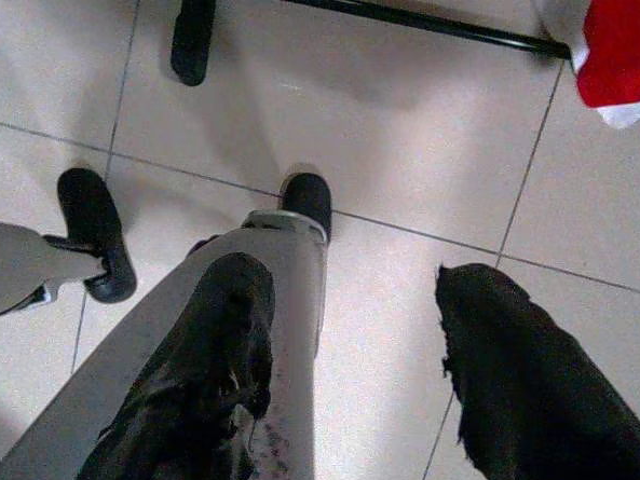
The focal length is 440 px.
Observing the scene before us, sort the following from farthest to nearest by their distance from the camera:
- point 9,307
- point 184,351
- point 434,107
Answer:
point 434,107 > point 9,307 > point 184,351

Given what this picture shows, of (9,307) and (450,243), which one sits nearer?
(9,307)

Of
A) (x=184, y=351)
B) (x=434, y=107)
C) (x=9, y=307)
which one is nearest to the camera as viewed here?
(x=184, y=351)

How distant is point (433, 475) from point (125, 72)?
0.71 metres

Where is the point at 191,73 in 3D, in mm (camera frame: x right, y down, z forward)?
(-158, -205, 536)

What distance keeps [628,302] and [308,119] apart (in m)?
0.51

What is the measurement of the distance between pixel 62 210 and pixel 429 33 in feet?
1.73

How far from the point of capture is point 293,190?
0.55 metres

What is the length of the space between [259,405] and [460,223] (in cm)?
53.8

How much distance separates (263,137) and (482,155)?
284mm

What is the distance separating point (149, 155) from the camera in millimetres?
575

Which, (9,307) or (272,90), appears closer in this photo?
(9,307)

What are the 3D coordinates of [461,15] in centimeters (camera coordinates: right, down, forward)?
(17.1, -27.1, 51.9)

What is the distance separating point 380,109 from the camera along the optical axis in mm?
551

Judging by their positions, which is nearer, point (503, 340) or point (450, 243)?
point (503, 340)

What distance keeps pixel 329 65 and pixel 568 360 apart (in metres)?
0.53

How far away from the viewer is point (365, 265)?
59.0cm

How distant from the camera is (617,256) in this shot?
584mm

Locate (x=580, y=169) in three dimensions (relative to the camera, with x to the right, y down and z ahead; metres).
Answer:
(0.339, -0.092, 0.562)

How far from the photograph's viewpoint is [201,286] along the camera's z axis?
86 mm

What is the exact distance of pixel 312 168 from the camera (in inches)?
22.38

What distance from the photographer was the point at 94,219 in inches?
22.10

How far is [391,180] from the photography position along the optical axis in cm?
56.7
